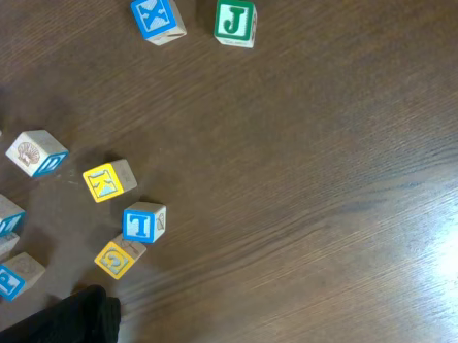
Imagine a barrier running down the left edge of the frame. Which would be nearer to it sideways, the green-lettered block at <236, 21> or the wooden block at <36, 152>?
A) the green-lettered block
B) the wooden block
B
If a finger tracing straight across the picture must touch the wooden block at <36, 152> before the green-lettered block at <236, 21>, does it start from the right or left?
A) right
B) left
B
